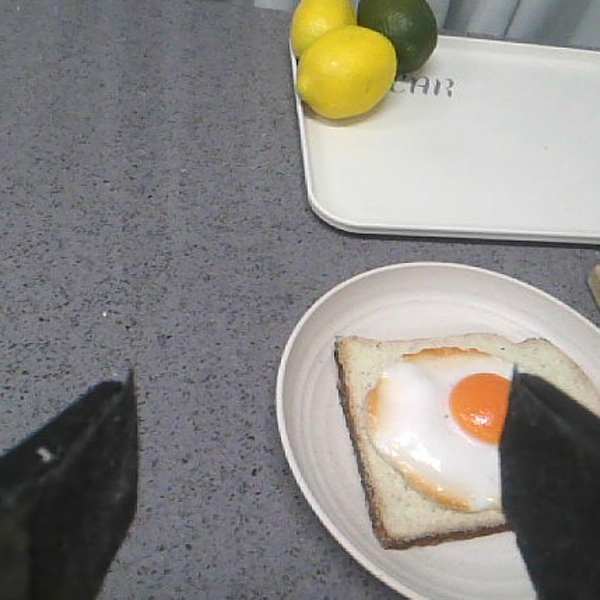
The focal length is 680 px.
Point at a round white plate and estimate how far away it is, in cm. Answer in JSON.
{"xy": [473, 579], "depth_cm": 30.2}
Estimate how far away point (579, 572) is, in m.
0.088
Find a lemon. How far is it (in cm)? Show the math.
Position in the image: (348, 67)
Endpoints: (311, 107), (383, 35)
Span in pixels = √((383 − 311)² + (107 − 35)²) = 102 px
Actual span ≈ 7.5 cm
Depth = focal length × actual span / span in pixels = 680 × 7.5 / 102 = 50.0 cm
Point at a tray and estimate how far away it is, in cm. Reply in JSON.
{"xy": [519, 141], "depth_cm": 55.7}
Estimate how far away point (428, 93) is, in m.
0.585
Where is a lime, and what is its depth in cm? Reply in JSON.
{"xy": [392, 9], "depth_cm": 55.0}
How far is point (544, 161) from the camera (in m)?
0.544
